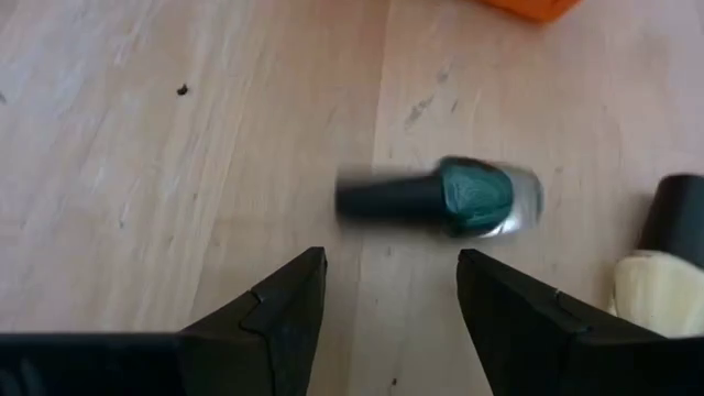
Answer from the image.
How far is the black cap at (673, 230) from where the fingertips are? Roughly is fine.
around 8 centimetres
